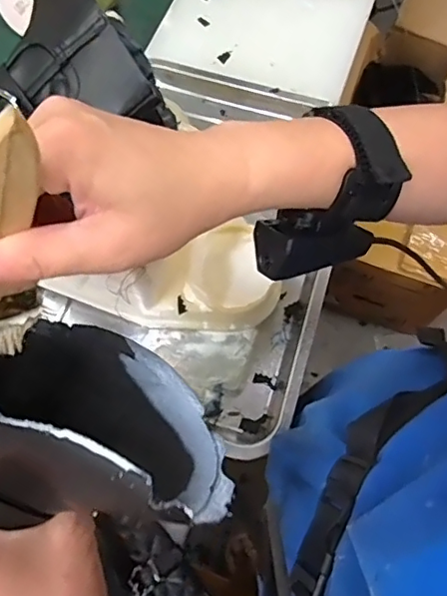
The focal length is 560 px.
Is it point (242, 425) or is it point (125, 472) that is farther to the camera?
point (242, 425)

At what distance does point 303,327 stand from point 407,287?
0.632m

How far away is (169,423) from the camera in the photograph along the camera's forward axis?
0.248 m

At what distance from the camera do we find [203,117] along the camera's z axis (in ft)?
2.068

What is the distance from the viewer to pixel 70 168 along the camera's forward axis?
20.1cm

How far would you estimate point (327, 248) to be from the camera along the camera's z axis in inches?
12.16

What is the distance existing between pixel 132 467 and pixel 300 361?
33.2 centimetres

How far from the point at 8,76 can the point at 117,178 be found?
0.639 feet

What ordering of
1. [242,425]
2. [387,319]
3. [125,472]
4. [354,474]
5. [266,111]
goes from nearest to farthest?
[125,472]
[354,474]
[242,425]
[266,111]
[387,319]

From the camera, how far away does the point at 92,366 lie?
269 millimetres

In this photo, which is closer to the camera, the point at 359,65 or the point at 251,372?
the point at 251,372

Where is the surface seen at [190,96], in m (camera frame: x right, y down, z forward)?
(-0.037, -0.236, 0.635)

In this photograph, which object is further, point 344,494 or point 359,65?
point 359,65

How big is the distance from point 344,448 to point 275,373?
19.1cm

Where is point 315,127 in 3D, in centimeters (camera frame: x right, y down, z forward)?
(4.6, -8.4, 26.3)

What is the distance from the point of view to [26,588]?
0.238 m

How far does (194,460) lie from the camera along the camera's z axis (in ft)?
0.784

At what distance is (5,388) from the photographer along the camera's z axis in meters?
0.288

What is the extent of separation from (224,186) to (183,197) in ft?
0.067

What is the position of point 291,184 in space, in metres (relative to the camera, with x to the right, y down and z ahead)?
(0.032, -0.052, 0.246)

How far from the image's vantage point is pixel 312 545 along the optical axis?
0.328 metres

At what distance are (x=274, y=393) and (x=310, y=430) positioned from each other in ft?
0.361

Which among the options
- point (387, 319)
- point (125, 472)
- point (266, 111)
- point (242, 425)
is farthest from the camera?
point (387, 319)
